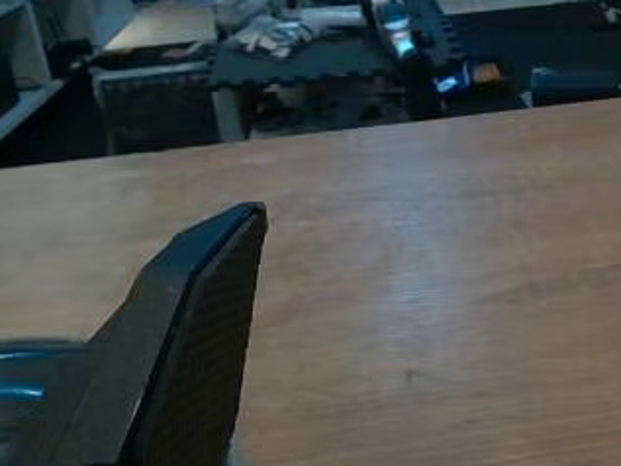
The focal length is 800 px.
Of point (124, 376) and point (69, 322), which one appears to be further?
point (69, 322)

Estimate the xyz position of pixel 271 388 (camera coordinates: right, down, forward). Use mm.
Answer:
(-13, 55, 300)

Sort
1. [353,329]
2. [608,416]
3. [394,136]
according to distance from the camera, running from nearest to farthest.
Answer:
[608,416] → [353,329] → [394,136]

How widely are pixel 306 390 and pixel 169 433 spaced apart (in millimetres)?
224

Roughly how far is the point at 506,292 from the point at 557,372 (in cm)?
5.3

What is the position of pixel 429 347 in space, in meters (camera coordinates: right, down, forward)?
(0.046, 0.043, 0.304)

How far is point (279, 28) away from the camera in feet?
5.694

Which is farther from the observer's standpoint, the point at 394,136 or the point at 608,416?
the point at 394,136

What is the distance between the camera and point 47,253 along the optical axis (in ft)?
1.367

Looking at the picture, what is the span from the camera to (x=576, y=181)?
15.82 inches

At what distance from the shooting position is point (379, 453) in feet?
0.856

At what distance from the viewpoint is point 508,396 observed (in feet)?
0.893

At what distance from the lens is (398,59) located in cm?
154.0

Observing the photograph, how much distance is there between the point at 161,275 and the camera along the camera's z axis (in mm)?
85

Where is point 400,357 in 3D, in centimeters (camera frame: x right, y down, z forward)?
(3.4, 4.6, 30.1)

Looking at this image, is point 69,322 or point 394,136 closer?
point 69,322

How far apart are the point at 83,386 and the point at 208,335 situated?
13 mm

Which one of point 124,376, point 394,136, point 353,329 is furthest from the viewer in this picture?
point 394,136

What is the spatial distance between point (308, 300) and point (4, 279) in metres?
0.152

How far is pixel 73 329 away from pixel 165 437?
28.7 centimetres

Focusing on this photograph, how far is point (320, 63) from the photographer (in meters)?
1.652

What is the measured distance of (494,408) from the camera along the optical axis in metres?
0.268

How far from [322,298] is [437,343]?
60 millimetres
